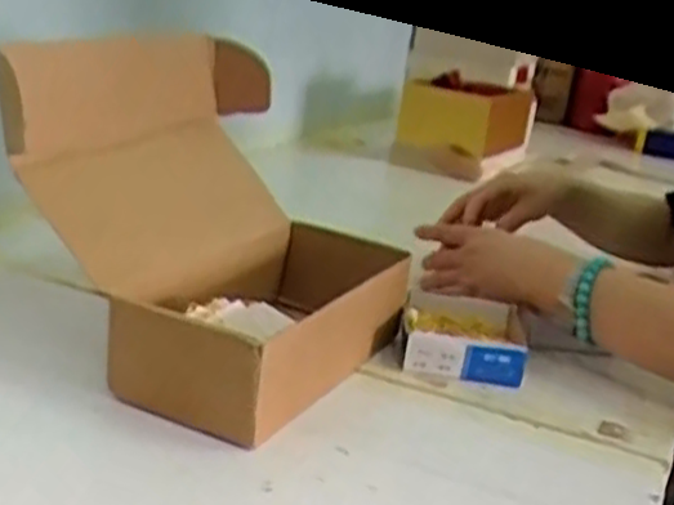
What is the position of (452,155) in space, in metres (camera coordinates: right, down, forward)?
(0.190, -0.160, 1.527)

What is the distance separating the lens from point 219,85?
850 millimetres

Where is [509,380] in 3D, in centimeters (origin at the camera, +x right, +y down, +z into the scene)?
(13.8, 10.3, 74.6)

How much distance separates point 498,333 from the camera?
0.82 metres

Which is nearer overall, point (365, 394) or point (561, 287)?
point (365, 394)

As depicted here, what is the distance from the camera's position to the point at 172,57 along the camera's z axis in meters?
0.78

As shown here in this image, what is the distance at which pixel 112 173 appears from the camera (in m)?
0.69

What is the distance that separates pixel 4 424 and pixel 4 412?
0.02 meters

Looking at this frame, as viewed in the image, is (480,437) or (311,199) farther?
(311,199)

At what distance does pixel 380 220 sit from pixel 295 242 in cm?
55.0

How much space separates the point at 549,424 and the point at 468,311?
0.464 ft

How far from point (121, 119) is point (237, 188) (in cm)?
12.6

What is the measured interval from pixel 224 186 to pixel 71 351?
0.616 feet

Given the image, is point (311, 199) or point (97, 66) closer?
point (97, 66)

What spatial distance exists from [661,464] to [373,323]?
241mm

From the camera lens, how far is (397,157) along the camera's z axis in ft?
5.64

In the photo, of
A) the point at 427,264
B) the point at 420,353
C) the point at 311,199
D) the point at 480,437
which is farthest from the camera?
the point at 311,199

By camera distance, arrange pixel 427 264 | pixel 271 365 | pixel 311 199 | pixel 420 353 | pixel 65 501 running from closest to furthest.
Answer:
pixel 65 501 < pixel 271 365 < pixel 420 353 < pixel 427 264 < pixel 311 199

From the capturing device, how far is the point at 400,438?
63.0 cm

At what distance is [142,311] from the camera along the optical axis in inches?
24.10

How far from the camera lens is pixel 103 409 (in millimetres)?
633

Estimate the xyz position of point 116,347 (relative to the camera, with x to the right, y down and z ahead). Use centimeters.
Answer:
(-15.1, 6.5, 63.6)

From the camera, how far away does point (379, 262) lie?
31.89 inches
